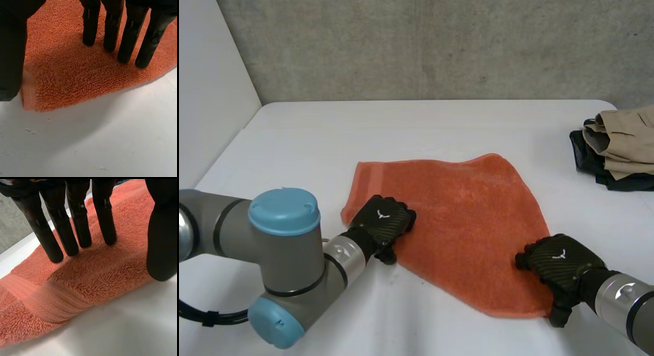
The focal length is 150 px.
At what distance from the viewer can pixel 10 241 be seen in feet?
2.028

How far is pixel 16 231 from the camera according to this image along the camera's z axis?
2.065ft

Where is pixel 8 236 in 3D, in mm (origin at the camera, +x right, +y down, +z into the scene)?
(-322, -128, 613)

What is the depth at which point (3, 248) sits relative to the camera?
0.606 meters

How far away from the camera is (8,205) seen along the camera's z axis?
60.1cm

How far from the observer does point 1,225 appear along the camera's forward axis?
593 millimetres

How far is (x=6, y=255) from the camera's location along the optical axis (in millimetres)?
510

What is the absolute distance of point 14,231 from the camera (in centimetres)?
62.5

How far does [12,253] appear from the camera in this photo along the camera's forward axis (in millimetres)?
478

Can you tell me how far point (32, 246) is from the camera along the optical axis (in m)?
0.430
